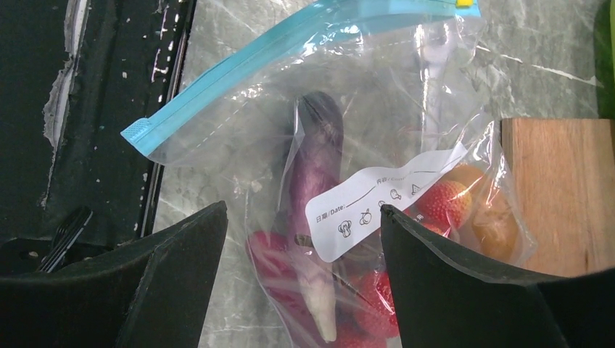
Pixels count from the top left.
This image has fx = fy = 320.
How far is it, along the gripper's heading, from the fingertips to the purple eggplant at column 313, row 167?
0.060 m.
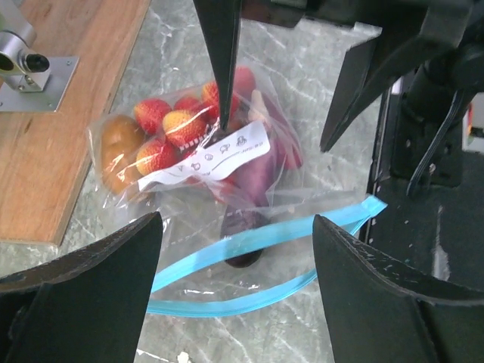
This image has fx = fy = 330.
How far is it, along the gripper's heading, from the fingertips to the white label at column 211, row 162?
0.113 m.
